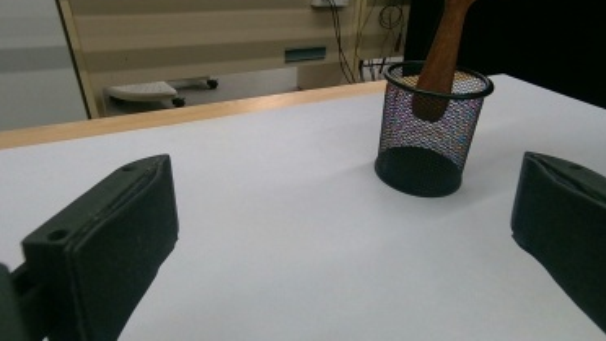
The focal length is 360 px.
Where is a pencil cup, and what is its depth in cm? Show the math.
Position in the image: (424, 146)
Opposite edges: (382, 123), (470, 137)
Size in the image = √((470 − 382)² + (137 − 123)²) = 89 px
True size ≈ 7.3 cm
Distance from the camera = focal length × true size / size in the image = 360 × 7.3 / 89 = 29.5 cm
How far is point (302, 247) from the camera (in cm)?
25.2
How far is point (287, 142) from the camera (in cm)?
38.9
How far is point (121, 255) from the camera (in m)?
0.067
